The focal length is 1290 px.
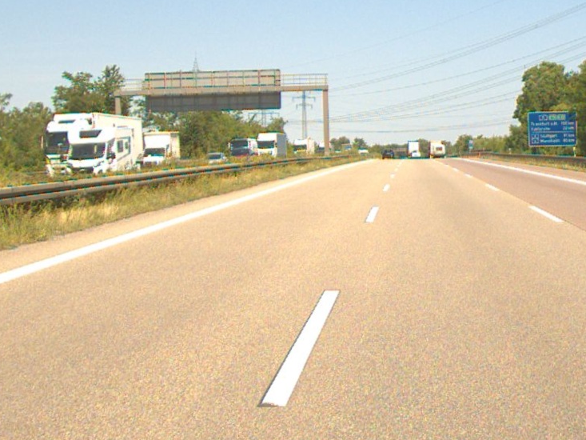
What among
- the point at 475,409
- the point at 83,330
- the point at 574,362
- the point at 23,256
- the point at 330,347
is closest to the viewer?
the point at 475,409

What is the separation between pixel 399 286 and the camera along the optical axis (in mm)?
14100

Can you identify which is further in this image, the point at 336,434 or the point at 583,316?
the point at 583,316

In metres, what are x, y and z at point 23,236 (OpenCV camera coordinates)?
(-4.38, 0.23, 22.00)

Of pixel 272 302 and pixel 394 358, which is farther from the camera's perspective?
pixel 272 302

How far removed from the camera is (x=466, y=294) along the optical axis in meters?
13.1

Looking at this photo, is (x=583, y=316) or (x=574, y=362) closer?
(x=574, y=362)

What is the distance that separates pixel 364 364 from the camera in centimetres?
919

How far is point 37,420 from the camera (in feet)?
24.7

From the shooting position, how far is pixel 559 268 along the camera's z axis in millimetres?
15658

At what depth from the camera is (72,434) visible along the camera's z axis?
7100mm

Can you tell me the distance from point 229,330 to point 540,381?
3409 mm

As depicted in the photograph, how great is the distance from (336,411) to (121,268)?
9.54 metres

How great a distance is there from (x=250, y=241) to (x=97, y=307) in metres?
8.50

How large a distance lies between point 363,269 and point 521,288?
290cm

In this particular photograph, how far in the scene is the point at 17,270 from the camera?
1646cm

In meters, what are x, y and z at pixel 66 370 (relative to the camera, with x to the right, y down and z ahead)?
(-1.52, 0.96, 9.15)

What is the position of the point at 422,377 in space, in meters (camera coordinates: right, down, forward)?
(0.85, 0.98, 8.53)

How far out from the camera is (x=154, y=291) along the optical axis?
45.7 ft

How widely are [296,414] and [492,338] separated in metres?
3.06

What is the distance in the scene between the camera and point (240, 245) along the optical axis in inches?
789

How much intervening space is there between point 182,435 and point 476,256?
11060 millimetres

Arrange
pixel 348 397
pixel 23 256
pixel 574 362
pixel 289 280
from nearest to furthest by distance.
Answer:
pixel 348 397 → pixel 574 362 → pixel 289 280 → pixel 23 256
